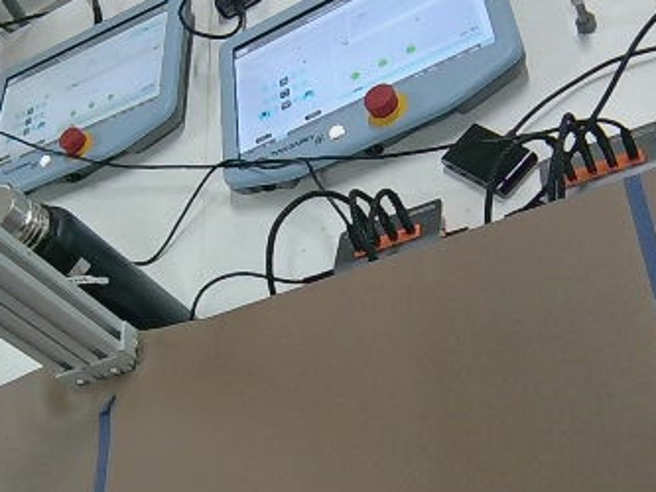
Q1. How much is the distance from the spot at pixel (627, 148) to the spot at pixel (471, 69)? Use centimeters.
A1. Around 17.6 centimeters, point to point.

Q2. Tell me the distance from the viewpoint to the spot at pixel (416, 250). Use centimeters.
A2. 62.0 centimeters from the camera.

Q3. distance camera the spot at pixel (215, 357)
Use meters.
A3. 0.651 meters from the camera.

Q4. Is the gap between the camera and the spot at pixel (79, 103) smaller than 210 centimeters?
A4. Yes.

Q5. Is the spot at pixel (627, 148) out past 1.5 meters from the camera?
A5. No.

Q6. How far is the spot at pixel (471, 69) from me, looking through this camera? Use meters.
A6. 0.795 meters or so.

